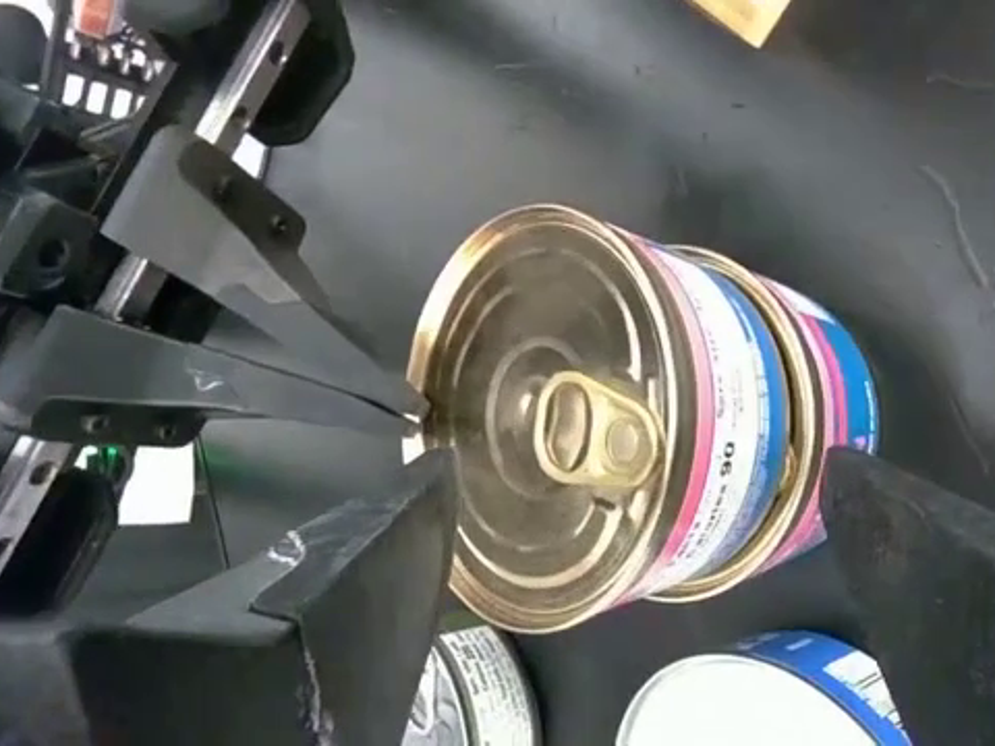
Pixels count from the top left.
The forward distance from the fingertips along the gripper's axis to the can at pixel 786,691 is 1.8 centimeters.
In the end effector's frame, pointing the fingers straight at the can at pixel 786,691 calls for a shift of 3.2 centimeters to the right and 6.2 centimeters down.
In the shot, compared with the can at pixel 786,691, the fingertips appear higher.
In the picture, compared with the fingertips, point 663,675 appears lower.
